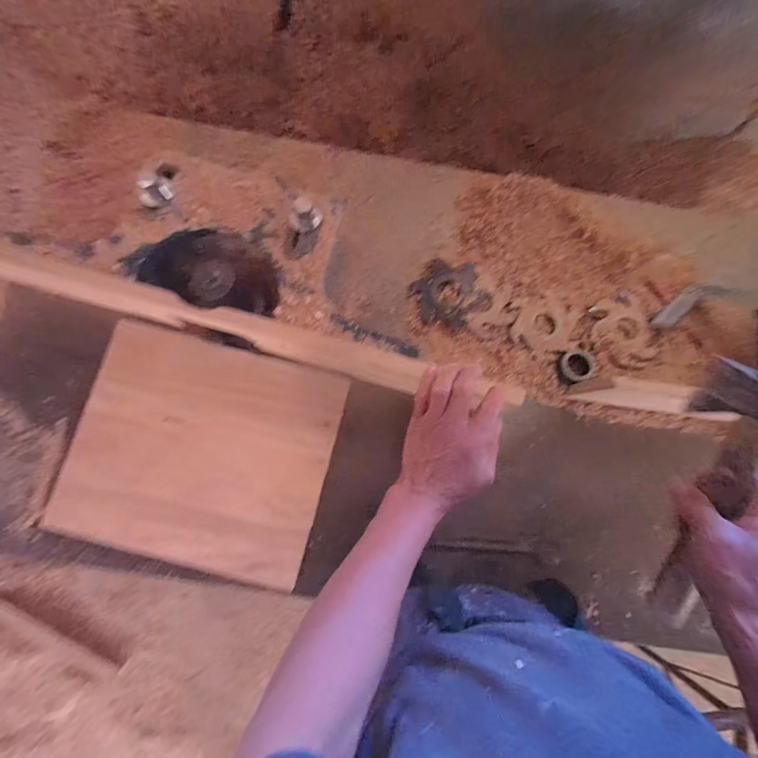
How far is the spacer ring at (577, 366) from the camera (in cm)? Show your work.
Opposite edges: (559, 365), (595, 365)
True size ≈ 5.3 cm
Size in pixels = 595 - 559 = 36 px
Focal length ≈ 390 px
Distance from the camera = focal length * true size / size in pixels = 390 * 5.3 / 36 = 57.4 cm
